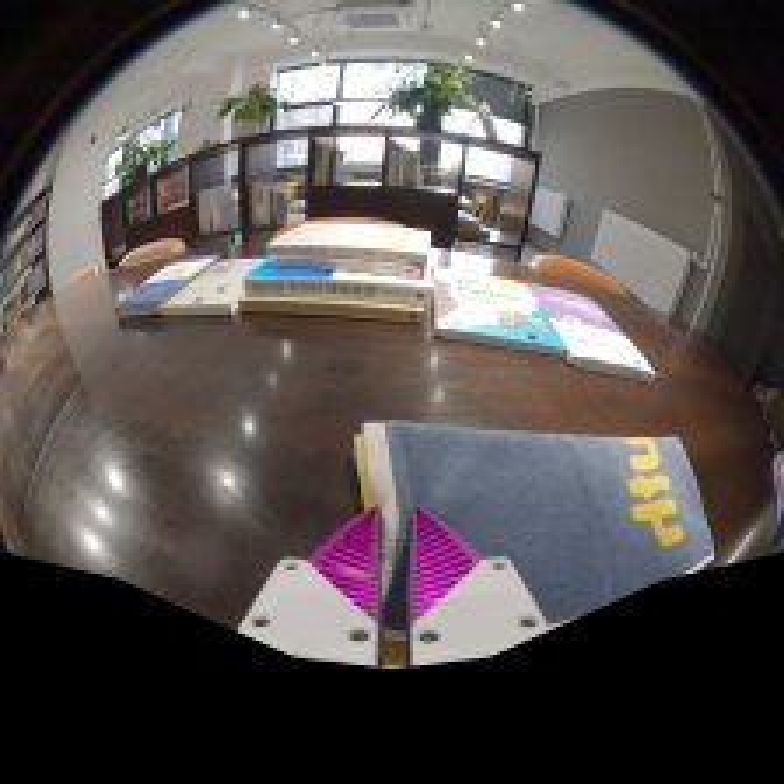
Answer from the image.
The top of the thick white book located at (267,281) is 4.7 centimetres above the table.
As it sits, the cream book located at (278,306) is 1.6 centimetres tall.
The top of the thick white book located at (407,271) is 6.1 centimetres above the table.
